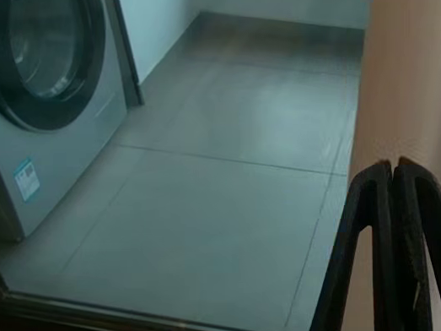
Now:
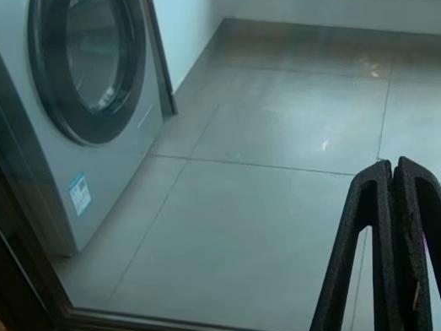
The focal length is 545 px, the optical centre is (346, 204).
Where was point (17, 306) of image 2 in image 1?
out of view
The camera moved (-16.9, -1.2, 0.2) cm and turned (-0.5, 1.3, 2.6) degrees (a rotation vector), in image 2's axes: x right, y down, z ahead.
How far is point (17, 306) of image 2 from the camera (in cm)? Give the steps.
In image 1: out of view, so can't triangulate
Depth by eye ≈ 107.1 cm
